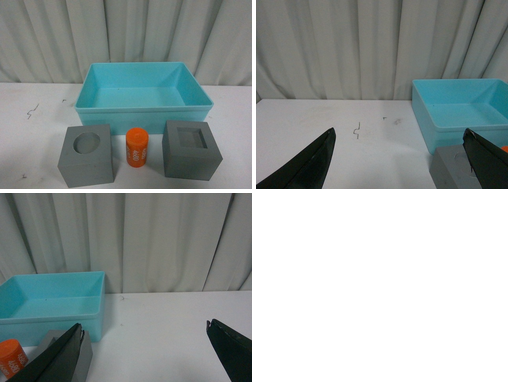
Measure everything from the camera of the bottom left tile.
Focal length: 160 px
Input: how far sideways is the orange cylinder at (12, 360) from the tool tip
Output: 0.229 m left, roughly.
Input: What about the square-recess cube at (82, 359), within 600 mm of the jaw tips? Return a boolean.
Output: True
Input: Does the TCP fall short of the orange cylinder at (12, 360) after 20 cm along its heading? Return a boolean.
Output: False
